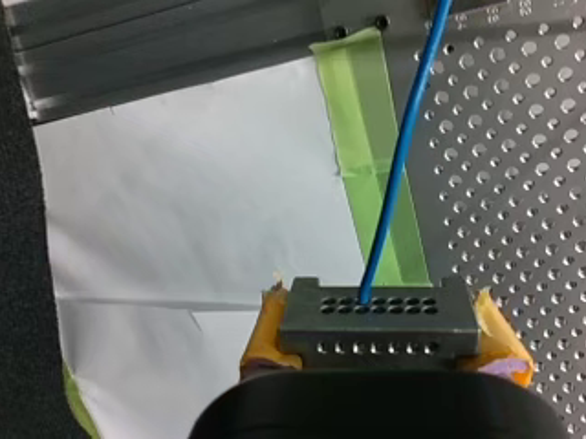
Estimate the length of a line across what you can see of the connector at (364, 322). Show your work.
Actual size: about 4.0 cm
Edges: (282, 322), (477, 322)
Size in the image = 477 - 282 = 195 px
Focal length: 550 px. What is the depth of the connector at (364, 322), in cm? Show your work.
Distance = focal length * actual size / size in the image = 550 * 4.0 / 195 = 11.3 cm
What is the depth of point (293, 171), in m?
0.430
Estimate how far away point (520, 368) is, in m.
0.114
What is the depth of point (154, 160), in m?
0.464
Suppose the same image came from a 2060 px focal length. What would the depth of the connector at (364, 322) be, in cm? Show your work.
Distance = focal length * actual size / size in the image = 2060 * 4.0 / 195 = 42.3 cm
